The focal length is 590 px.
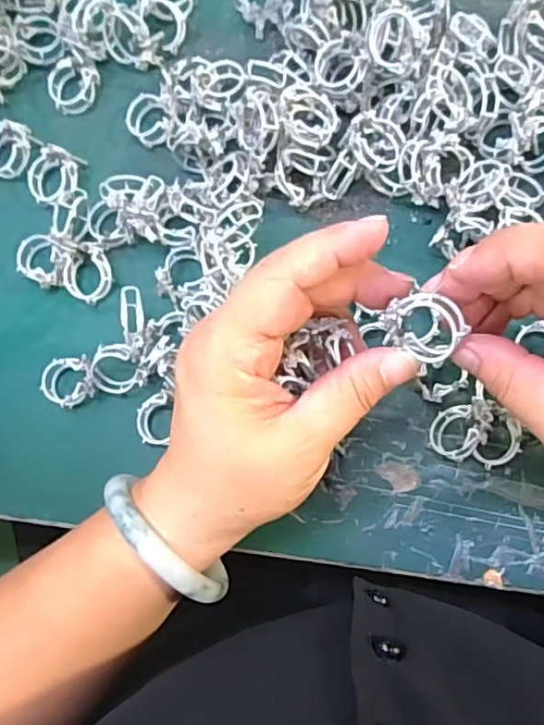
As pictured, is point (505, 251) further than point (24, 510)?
No

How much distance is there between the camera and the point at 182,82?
1.205ft

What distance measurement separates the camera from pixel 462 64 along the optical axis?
12.47 inches

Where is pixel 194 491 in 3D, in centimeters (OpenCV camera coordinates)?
(-2.7, 4.9, 21.3)

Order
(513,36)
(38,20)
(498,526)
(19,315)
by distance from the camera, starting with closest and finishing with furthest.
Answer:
(498,526) → (513,36) → (19,315) → (38,20)

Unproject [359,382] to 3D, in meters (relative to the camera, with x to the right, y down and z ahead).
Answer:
(0.033, 0.010, 0.215)

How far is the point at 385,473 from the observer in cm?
28.9

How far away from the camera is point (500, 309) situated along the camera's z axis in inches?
9.17

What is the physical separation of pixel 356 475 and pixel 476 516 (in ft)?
0.210

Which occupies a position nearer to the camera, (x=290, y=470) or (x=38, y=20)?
(x=290, y=470)

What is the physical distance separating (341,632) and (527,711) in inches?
2.79

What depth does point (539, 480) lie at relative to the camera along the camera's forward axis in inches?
10.79

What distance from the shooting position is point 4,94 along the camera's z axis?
394 millimetres

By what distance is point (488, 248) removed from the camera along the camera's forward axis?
18.6 centimetres

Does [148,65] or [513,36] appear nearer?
[513,36]

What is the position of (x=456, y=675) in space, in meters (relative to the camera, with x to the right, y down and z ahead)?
(0.067, 0.114, 0.189)

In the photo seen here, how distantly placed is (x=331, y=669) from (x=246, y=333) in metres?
0.121

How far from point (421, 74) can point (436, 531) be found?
23.0 centimetres

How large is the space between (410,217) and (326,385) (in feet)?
0.487

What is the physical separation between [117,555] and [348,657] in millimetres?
97

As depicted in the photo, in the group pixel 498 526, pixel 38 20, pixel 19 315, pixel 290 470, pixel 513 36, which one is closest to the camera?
pixel 290 470

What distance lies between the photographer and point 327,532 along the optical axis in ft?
0.947

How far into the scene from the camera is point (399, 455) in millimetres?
291
